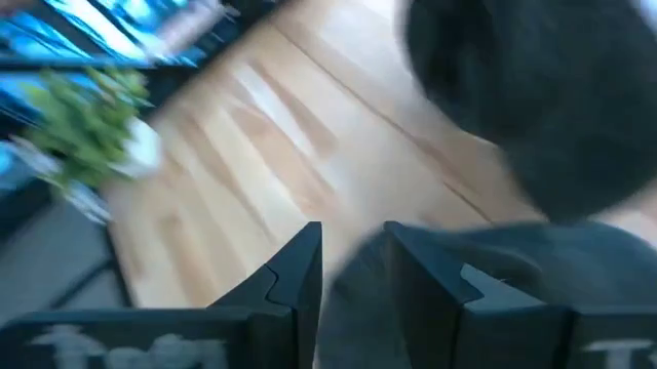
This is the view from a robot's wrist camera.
Relative to the camera, the little open at 352,277 sits at a depth of 0.284 meters.
Relative to the camera, the surface at 100,204 sits at a depth of 0.494 meters.
Relative to the camera, the surface at 232,263 sits at a depth of 0.384 meters.
Relative to the camera, the surface at 104,191 sits at a depth of 0.511 meters.
Relative to the camera, the surface at 303,263 sits at a depth of 0.074 meters.
